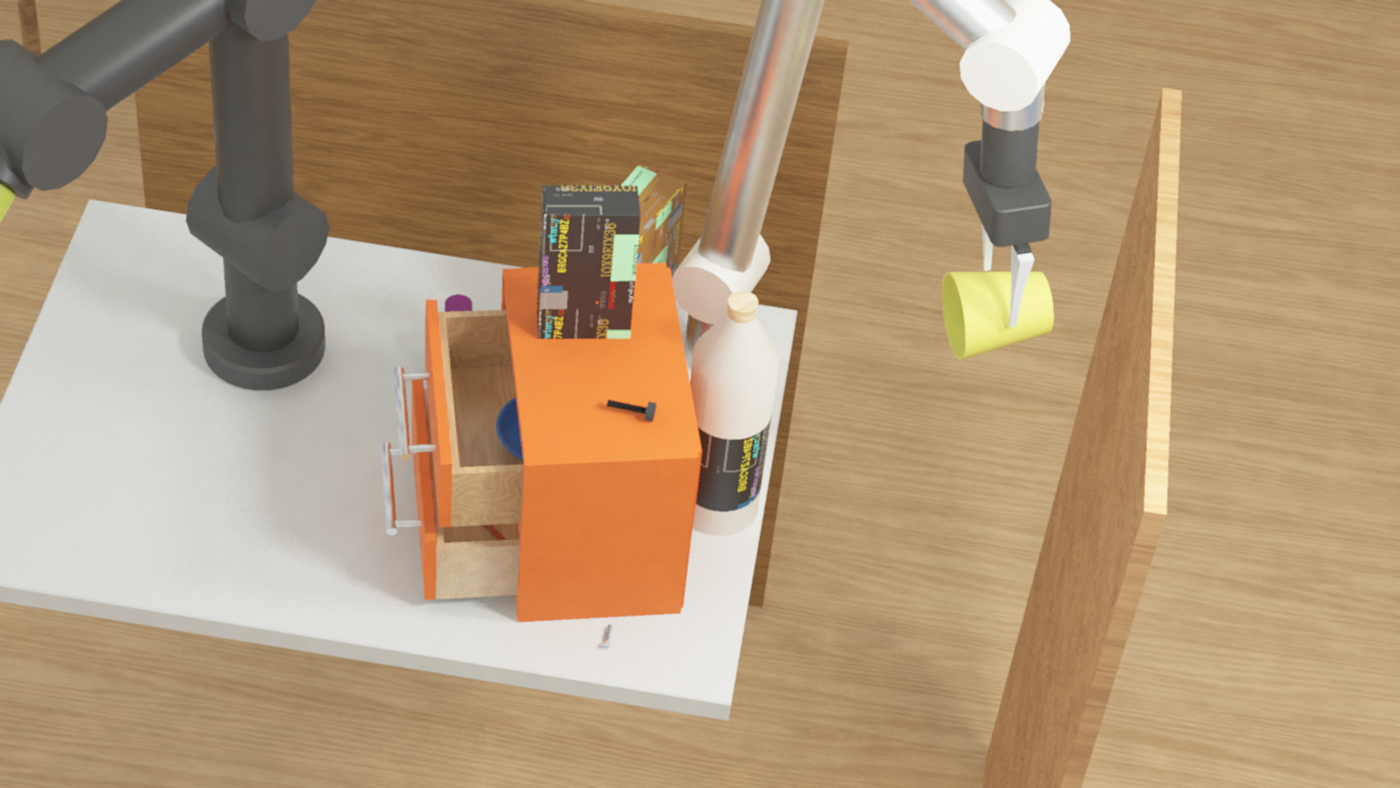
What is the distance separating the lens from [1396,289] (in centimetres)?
448.6

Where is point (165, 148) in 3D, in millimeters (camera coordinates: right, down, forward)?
(-666, -306, 3451)

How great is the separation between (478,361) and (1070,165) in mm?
1957

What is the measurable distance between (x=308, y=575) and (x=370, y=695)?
93.6 cm

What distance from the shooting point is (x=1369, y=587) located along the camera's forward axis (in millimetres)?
4051

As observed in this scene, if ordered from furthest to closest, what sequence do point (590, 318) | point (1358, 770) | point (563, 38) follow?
point (1358, 770), point (563, 38), point (590, 318)

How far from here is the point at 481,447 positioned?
283.3 cm

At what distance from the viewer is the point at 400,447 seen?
2.758m

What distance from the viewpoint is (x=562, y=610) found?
284.6 centimetres

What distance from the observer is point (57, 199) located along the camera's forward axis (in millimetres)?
4386

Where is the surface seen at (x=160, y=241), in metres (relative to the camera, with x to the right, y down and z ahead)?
(-0.620, -0.175, 3.186)

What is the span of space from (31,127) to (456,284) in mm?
715

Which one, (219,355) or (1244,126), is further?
(1244,126)

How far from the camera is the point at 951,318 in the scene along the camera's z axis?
9.404 ft

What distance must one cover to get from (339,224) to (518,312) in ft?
2.479

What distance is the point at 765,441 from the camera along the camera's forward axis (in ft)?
9.439

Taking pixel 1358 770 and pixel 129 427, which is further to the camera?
pixel 1358 770
